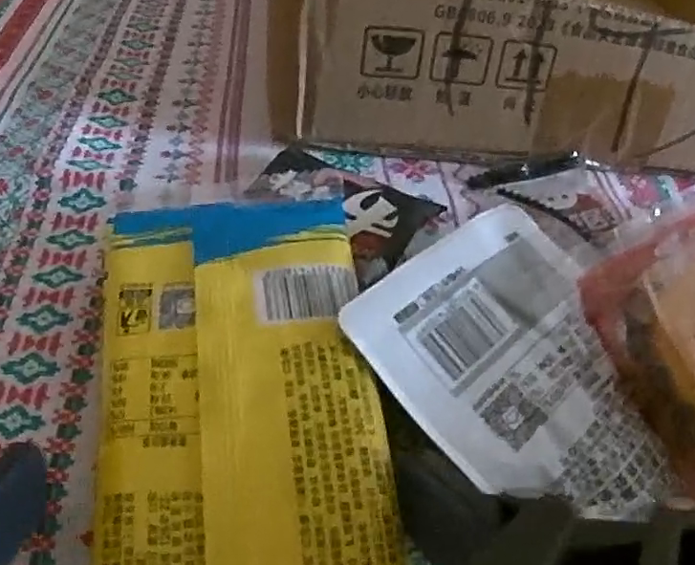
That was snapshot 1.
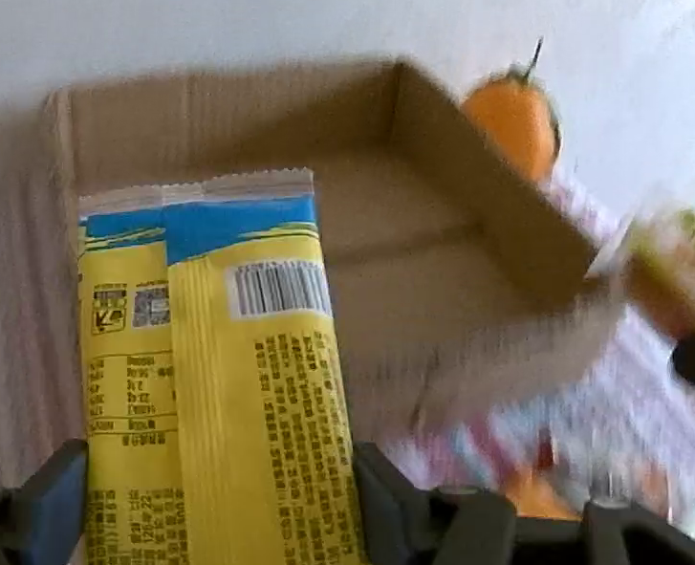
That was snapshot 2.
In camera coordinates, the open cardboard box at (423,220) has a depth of 45.7 cm.
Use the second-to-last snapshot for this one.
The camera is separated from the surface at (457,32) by 22.8 cm.
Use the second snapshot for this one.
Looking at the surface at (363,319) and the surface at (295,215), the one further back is the surface at (363,319).
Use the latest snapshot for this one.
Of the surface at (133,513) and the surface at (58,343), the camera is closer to the surface at (133,513).
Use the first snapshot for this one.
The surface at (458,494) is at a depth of 12.4 cm.
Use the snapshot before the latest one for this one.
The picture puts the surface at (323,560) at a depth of 13.2 cm.
